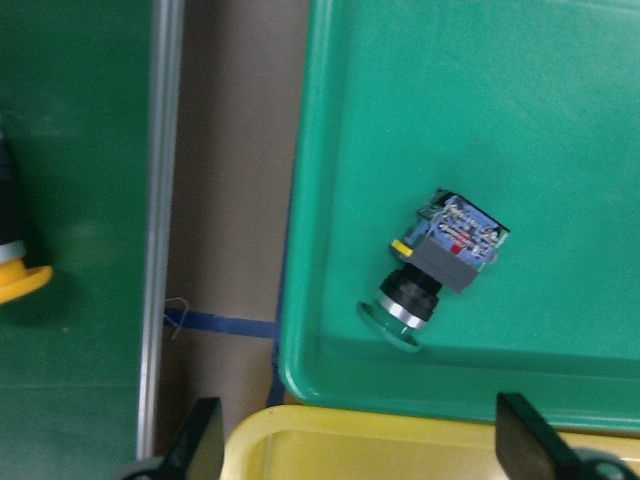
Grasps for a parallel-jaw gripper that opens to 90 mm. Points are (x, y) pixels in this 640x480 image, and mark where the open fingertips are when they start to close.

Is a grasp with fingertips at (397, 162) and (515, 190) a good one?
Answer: No

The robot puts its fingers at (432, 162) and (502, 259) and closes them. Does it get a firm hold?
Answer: Yes

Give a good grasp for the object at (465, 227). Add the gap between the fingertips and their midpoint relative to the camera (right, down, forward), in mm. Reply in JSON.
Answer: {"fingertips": [[362, 246], [468, 290]], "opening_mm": 61, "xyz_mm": [49, 15, 241]}

